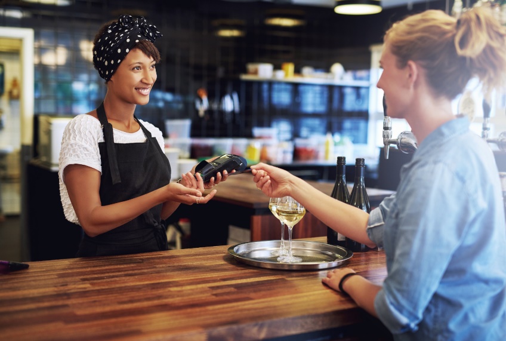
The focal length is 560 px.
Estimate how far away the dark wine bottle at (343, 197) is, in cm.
219.3
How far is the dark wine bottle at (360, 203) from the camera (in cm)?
211.2
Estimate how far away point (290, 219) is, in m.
1.883
